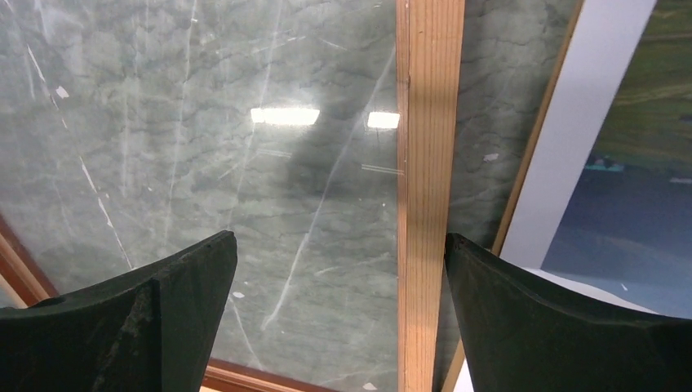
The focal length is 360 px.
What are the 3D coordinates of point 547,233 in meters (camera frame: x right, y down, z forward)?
(0.074, 0.015, 0.134)

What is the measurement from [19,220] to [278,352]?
0.209 metres

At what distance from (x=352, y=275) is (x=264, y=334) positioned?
97 millimetres

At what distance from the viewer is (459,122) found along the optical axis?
0.409ft

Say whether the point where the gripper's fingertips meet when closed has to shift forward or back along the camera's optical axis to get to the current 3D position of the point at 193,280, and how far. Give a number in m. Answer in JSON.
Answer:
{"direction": "back", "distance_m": 0.040}

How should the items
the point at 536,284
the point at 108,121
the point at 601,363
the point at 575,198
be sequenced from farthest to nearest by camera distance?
the point at 108,121
the point at 575,198
the point at 536,284
the point at 601,363

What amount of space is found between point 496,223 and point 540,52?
0.065 m

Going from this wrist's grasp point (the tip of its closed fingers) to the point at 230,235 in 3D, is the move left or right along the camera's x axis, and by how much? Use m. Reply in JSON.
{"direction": "left", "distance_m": 0.043}

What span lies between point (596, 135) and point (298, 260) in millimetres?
142

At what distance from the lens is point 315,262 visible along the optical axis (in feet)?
0.609

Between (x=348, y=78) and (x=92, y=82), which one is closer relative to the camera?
(x=348, y=78)

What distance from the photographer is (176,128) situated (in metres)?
0.164

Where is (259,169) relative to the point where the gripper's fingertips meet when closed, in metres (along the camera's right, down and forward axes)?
(-0.037, -0.030, 0.014)

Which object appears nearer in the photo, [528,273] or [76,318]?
[76,318]

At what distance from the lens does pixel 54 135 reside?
0.191 metres

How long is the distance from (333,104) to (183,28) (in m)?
0.066

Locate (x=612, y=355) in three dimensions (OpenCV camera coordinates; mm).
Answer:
(39, 24, 53)

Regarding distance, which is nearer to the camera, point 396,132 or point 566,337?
point 566,337

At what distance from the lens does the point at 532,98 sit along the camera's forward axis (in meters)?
0.114

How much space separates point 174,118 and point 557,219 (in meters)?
0.166

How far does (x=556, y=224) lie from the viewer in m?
0.131

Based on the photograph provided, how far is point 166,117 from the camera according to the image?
16.2cm

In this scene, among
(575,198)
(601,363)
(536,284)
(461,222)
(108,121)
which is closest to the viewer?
(601,363)

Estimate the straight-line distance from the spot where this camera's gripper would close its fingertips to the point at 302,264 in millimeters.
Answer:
49

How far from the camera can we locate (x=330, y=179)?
15.4cm

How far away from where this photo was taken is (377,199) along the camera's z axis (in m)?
0.153

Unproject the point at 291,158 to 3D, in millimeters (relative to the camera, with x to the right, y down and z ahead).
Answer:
(-26, -15, 155)
